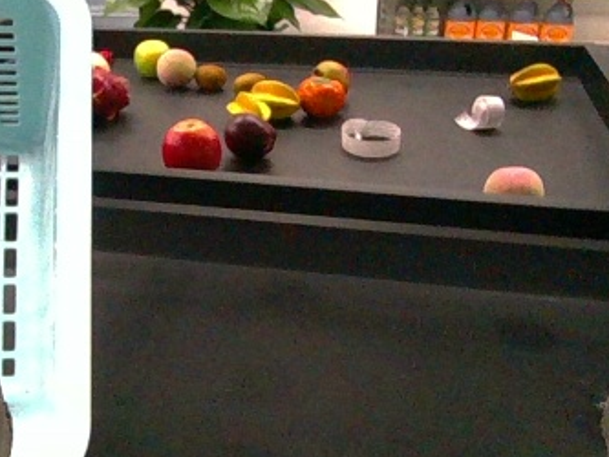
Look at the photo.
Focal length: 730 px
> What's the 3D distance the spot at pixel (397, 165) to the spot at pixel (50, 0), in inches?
33.1
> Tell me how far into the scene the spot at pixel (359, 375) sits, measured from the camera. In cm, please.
74.0
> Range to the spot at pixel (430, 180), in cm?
110.3
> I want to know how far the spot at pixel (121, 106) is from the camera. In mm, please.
1278
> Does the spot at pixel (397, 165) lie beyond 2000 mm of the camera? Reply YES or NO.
NO
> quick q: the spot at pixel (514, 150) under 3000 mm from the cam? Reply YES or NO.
YES
